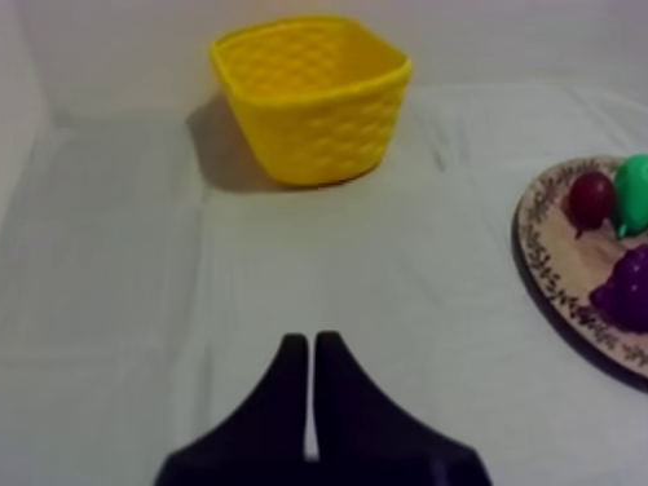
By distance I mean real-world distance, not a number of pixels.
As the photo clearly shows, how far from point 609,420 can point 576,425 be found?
30mm

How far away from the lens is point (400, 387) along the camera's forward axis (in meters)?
0.348

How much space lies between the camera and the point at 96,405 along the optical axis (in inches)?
13.41

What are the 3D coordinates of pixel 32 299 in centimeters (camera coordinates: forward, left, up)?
(42.3, 28.0, -5.4)

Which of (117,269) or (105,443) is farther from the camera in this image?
(117,269)

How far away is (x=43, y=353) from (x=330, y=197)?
318mm

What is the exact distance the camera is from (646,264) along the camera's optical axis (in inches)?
13.34

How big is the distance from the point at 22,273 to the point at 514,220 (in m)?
0.506

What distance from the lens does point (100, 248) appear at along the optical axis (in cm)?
47.3

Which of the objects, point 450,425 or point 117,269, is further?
point 117,269

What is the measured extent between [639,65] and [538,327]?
61.5 centimetres

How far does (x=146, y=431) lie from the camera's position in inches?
12.83

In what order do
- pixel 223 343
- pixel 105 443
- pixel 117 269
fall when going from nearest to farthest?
pixel 105 443 < pixel 223 343 < pixel 117 269

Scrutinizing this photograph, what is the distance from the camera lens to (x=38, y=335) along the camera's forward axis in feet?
1.281

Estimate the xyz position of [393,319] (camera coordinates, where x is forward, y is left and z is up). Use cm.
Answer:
(39.5, -5.6, -6.1)

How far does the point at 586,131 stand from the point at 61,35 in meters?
0.744

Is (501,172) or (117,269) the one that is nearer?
(117,269)

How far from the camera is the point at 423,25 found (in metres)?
0.651

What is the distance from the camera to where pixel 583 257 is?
429mm

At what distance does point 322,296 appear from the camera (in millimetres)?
416

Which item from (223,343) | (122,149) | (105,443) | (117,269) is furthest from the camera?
(122,149)

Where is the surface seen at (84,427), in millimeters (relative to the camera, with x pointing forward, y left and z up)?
(325, 178, -139)

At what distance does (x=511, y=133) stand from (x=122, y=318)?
499 mm
